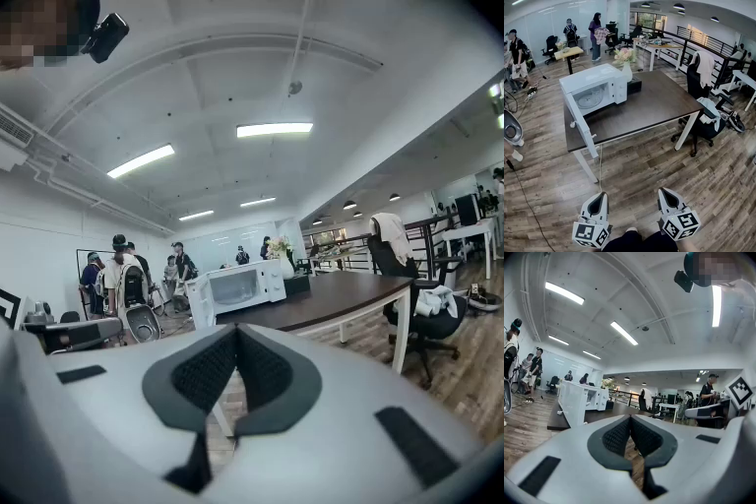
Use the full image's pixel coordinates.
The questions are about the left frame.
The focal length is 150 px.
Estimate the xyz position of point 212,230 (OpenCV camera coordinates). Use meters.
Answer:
(-1.507, -0.829, 5.604)

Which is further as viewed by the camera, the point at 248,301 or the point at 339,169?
the point at 339,169

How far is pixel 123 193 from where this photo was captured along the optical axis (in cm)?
299.0

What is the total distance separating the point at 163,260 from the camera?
515.7cm

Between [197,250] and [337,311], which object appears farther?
[197,250]

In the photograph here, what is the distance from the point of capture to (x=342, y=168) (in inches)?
118.20

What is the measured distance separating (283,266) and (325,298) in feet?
1.171

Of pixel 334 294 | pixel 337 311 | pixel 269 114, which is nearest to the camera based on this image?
pixel 337 311

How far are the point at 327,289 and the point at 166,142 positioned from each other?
373.4cm

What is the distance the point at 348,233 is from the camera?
581.1cm

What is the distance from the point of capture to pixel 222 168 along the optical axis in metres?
4.022

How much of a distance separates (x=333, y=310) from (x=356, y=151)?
3440 millimetres

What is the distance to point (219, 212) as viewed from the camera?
563.8cm

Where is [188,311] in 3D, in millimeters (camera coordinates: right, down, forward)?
(-1704, 1634, 3651)

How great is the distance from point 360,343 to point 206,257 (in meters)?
5.271

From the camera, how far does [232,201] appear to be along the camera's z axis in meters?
5.659

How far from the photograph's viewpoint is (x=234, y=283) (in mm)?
888
